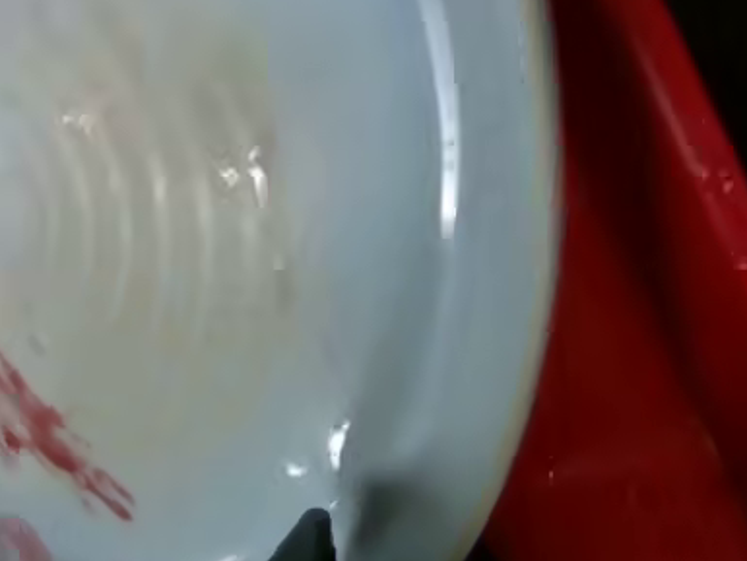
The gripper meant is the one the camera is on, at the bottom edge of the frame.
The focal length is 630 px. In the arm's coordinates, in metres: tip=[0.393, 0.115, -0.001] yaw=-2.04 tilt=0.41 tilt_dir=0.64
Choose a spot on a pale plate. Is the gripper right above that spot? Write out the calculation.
Pale plate: pixel (204, 156)
Spot straight below the gripper: (391, 528)
Gap right in the picture ≈ -0.032 m
Gap up in the picture ≈ 0.056 m
Picture right, in the arm's axes = (cos(yaw), sin(yaw)) = (cos(-2.04), sin(-2.04)) = (-0.452, -0.892)
Picture up, in the arm's axes = (-sin(yaw), cos(yaw)) = (0.892, -0.452)
Move = gap right × picture right + gap up × picture up = -0.032 × (-0.452, -0.892) + 0.056 × (0.892, -0.452) = (0.064, 0.003) m
New position = tip + move = (0.393, 0.115) + (0.064, 0.003) = (0.457, 0.118) m
Length of the move = √(0.064² + 0.003²) = 0.064 m
Lined up (within 0.02 m)? 0.064 ≥ 0.02, so no
